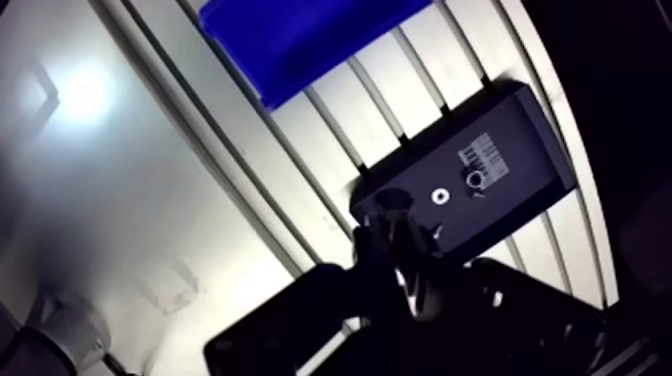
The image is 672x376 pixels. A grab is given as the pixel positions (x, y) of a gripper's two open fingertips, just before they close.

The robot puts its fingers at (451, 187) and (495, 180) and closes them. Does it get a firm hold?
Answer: Yes

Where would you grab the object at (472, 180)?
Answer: [[443, 189], [503, 172]]

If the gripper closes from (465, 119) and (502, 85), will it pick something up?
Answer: No

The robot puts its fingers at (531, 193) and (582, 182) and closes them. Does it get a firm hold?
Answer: No

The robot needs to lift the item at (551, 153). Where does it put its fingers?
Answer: [[518, 145], [562, 123]]

